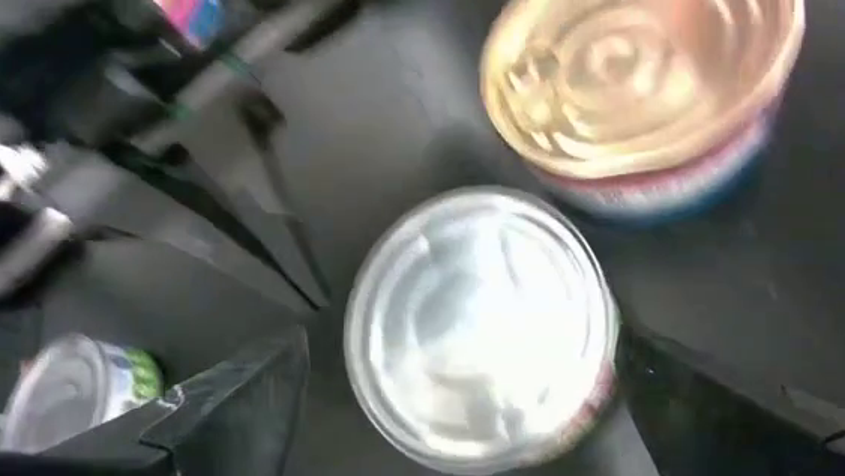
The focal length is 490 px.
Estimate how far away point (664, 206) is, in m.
0.149
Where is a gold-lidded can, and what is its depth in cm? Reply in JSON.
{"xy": [628, 81], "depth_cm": 14.0}
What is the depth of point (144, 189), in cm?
15.6
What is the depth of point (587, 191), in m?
0.145
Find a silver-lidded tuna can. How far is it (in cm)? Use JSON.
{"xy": [90, 380], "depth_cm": 23.7}
